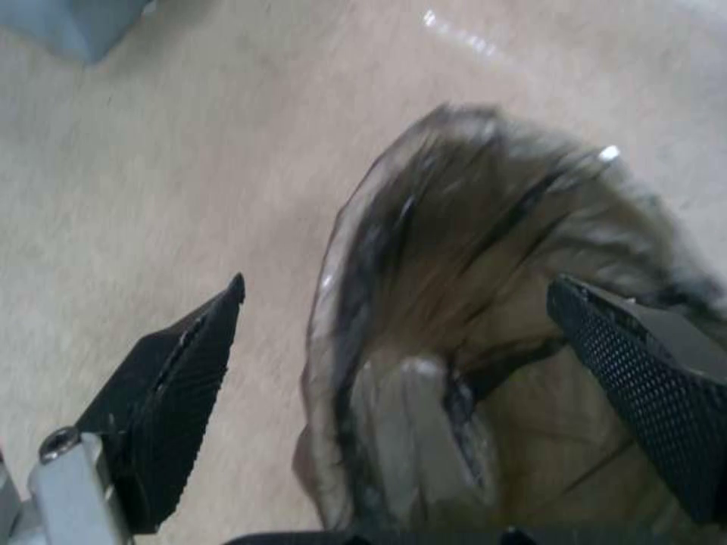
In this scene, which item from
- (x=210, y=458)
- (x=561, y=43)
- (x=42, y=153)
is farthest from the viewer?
(x=561, y=43)

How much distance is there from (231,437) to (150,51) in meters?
0.42

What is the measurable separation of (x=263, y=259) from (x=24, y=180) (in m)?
0.27

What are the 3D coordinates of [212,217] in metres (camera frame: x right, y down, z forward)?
(-0.176, -0.055, 0.437)

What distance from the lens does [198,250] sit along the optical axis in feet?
1.38

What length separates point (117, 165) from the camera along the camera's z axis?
439 mm

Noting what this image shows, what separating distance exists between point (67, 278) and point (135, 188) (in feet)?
0.34

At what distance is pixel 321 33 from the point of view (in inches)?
23.43

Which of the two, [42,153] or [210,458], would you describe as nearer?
[210,458]

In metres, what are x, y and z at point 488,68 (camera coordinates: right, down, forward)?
(0.220, -0.275, 0.642)

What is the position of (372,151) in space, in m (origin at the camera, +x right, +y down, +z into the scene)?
(0.014, -0.135, 0.523)

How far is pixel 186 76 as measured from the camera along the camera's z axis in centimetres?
50.7

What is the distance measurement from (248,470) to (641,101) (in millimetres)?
822

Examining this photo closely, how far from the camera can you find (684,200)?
2.026ft

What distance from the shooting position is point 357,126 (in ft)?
1.75

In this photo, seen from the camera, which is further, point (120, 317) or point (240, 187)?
point (240, 187)

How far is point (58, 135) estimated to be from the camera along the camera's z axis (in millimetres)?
439

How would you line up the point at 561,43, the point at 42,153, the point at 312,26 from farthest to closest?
the point at 561,43, the point at 312,26, the point at 42,153

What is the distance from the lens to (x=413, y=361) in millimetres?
408

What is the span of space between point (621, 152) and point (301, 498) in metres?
0.66

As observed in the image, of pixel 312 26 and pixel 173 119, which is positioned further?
pixel 312 26

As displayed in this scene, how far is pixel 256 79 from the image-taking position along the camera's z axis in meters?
0.53
